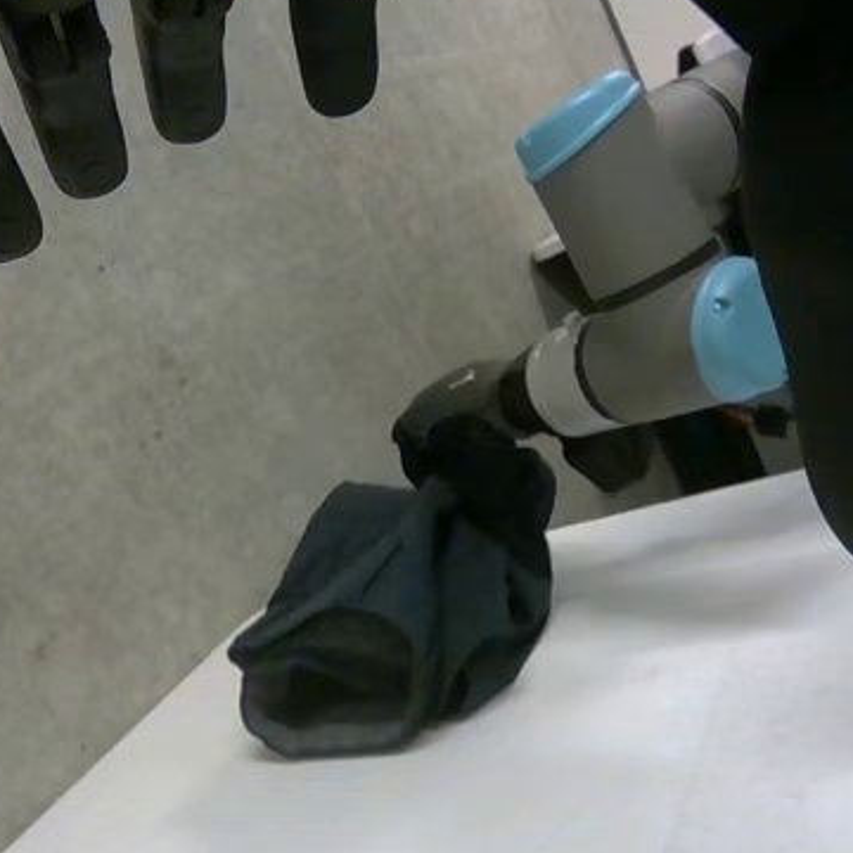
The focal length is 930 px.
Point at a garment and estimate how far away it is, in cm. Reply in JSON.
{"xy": [413, 600], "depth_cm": 56.3}
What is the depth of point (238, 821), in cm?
57.0
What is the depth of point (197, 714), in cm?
77.8
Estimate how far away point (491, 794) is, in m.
0.47
